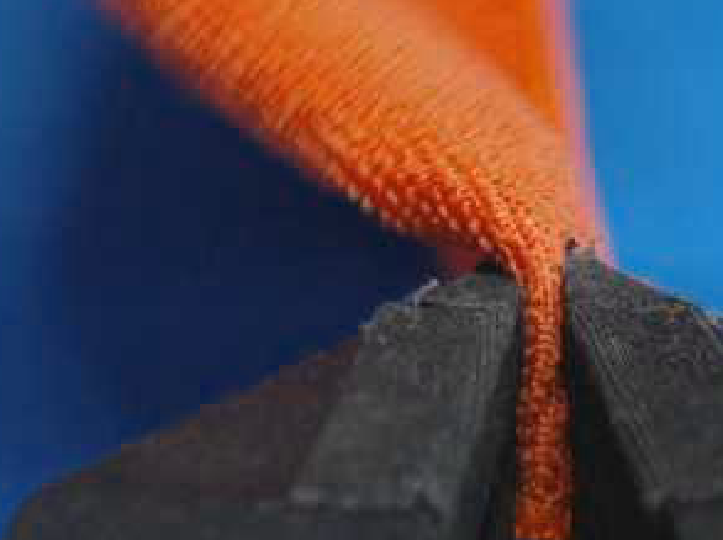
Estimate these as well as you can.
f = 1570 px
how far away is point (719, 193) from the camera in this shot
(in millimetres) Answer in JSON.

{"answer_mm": 296}

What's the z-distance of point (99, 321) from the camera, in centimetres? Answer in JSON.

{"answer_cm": 29.6}

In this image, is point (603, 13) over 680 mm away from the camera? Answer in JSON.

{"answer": false}

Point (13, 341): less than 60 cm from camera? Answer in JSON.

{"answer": true}

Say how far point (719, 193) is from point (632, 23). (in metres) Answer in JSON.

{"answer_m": 0.040}

